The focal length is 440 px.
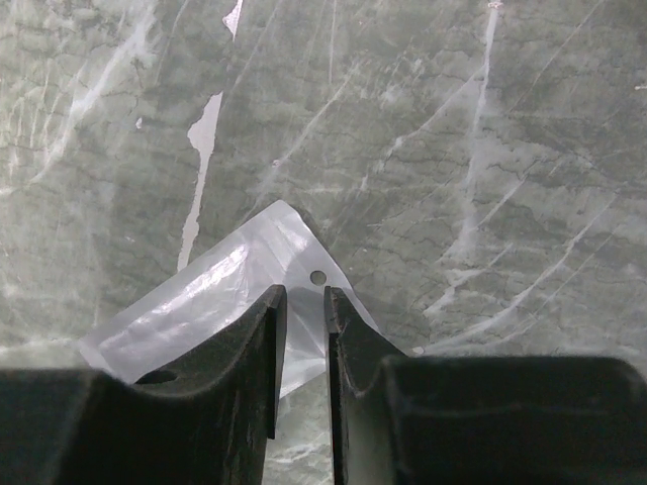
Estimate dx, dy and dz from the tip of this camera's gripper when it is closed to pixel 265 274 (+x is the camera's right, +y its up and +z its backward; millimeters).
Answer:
(-15, 7, -7)

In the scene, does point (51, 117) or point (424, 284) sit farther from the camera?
point (51, 117)

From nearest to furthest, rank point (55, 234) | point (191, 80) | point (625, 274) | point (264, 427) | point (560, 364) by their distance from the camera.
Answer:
1. point (560, 364)
2. point (264, 427)
3. point (625, 274)
4. point (191, 80)
5. point (55, 234)

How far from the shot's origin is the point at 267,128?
144mm

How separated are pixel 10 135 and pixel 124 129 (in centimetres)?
5.5

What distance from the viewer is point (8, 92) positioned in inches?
6.61

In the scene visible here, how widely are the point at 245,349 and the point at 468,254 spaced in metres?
0.080

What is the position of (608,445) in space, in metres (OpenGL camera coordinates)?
(0.020, -0.014, -0.030)

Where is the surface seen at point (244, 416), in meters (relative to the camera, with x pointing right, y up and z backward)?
(-0.014, -0.031, -0.077)

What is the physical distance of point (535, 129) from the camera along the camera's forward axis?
4.84 inches

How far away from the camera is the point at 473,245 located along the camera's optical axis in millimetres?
136

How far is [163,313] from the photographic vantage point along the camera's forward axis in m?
0.173

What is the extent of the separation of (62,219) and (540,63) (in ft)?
0.588

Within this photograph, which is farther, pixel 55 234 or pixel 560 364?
pixel 55 234

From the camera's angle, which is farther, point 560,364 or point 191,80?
point 191,80

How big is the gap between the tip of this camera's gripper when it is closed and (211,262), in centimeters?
3.9

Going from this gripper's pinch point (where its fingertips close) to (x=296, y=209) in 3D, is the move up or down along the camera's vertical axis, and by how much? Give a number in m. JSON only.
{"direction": "up", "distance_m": 0.029}

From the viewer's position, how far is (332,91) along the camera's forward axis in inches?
5.33

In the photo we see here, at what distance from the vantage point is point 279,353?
13.9 cm

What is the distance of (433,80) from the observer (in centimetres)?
12.7

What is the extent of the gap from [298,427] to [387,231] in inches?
3.41

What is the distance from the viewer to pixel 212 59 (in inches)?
5.63

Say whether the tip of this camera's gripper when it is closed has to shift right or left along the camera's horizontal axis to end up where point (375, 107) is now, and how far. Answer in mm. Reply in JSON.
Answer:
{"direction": "right", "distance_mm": 22}

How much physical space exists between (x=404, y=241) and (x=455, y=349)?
40 millimetres

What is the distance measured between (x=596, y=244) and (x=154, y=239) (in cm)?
14.9

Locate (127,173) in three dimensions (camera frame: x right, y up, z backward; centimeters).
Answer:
(-7.3, 2.6, -16.3)

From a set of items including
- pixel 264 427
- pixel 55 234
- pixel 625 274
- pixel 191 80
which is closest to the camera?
pixel 264 427
